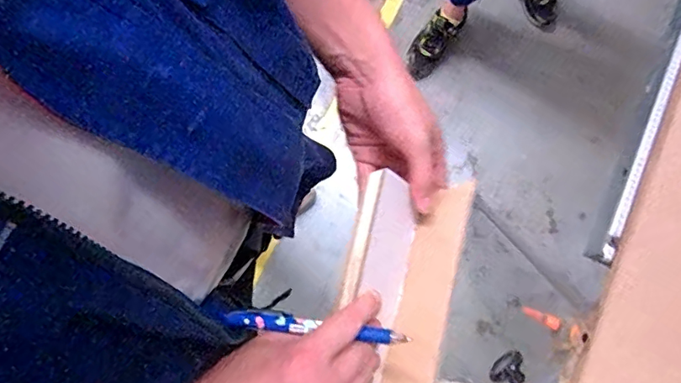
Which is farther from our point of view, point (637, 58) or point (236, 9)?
point (637, 58)

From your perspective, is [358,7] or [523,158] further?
[523,158]

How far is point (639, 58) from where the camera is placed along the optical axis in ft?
4.718

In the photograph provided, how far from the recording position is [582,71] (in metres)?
1.520

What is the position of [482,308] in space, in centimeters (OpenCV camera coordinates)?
(39.8, 33.0, 139.5)

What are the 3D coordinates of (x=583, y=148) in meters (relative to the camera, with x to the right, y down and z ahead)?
(0.748, -0.133, 1.529)

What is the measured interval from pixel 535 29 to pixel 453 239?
4.345 ft

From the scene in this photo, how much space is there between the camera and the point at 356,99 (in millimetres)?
418

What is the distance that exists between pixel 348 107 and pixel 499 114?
1.158 meters

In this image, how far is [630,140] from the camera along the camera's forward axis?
4.890ft

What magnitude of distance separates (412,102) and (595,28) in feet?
4.459

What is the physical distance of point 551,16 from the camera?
5.005ft

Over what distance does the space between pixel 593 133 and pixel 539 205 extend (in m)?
0.292

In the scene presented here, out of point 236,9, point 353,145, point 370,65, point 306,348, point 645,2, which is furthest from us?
point 645,2

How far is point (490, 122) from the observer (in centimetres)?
147.8

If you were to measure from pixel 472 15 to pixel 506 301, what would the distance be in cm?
89.2

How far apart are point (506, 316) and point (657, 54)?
2.820 ft

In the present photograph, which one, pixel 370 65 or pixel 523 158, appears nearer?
pixel 370 65

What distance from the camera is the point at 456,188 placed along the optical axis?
0.442 metres

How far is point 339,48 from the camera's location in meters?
0.403

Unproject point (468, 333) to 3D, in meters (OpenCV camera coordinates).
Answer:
(0.358, 0.395, 1.383)

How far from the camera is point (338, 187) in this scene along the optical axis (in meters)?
1.373

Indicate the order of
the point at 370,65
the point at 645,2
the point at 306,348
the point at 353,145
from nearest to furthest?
the point at 306,348
the point at 370,65
the point at 353,145
the point at 645,2
